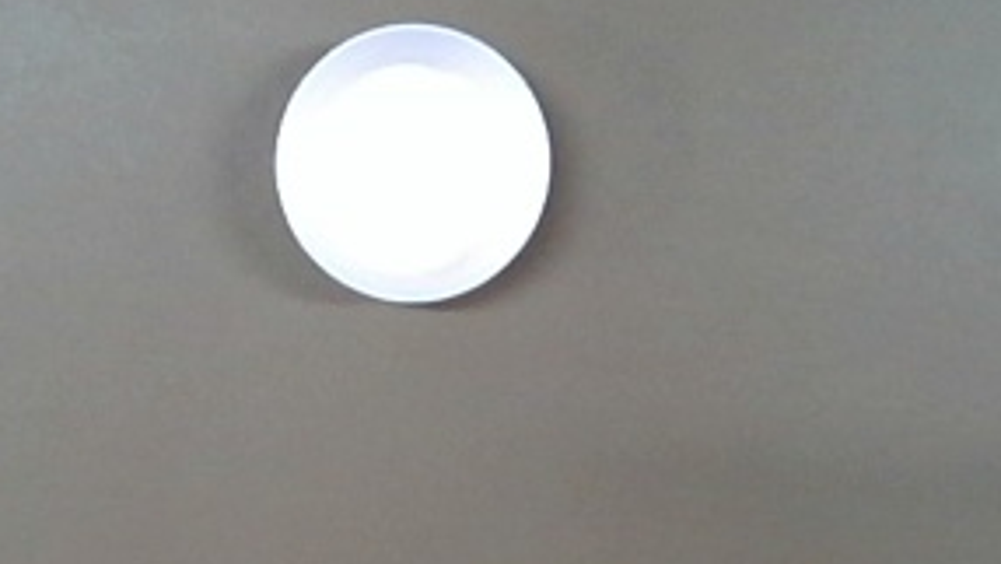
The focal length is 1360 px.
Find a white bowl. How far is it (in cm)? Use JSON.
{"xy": [414, 145], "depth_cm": 63.1}
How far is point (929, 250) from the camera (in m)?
0.635
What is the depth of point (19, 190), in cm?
63.7
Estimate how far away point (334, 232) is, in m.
0.628
